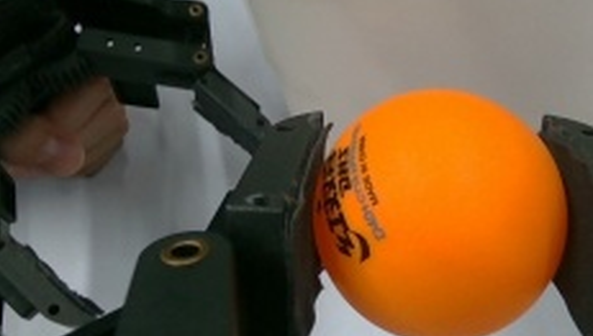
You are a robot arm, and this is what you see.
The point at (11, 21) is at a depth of 7.8 in.
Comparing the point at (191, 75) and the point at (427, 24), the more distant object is the point at (191, 75).
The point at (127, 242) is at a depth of 10.9 in.
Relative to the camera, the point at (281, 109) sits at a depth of 11.8 in.
